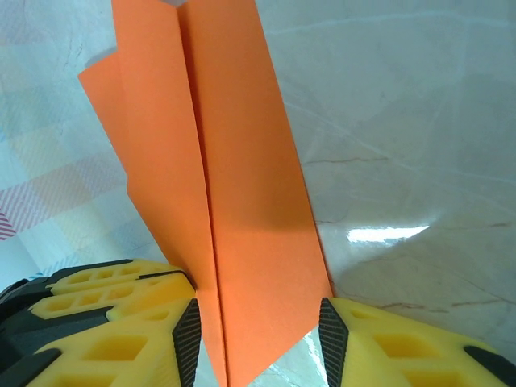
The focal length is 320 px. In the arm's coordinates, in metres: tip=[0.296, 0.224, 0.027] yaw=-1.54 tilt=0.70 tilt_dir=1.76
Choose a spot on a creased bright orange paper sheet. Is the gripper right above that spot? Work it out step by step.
Creased bright orange paper sheet: pixel (268, 262)
Going straight down, the gripper lands at: (290, 281)
Offset right in the picture ≈ -0.010 m
Offset up in the picture ≈ 0.002 m
Picture right, in the arm's axes = (cos(yaw), sin(yaw)) = (cos(-1.54), sin(-1.54)) = (0.031, -1.000)
Picture up, in the arm's axes = (-sin(yaw), cos(yaw)) = (1.000, 0.031)
Move = offset right × picture right + offset up × picture up = -0.010 × (0.031, -1.000) + 0.002 × (1.000, 0.031) = (0.002, 0.010) m
New position = tip + move = (0.296, 0.224) + (0.002, 0.010) = (0.298, 0.234) m
Length of the move = √(0.002² + 0.010²) = 0.010 m
Lined up (within 0.02 m)? 0.010 < 0.02, so yes
